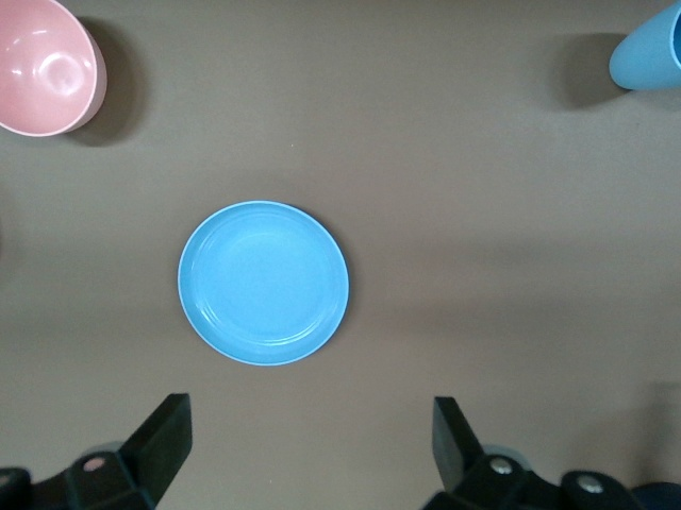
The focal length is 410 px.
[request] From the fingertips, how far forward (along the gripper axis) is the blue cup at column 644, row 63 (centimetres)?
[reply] 25 cm.
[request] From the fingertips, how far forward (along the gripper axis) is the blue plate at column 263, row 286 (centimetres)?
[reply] 34 cm.
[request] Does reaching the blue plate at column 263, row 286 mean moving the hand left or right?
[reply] Left.
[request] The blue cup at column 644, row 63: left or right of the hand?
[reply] Right.
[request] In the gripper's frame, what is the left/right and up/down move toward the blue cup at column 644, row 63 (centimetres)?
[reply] Right by 30 cm, then up by 22 cm.
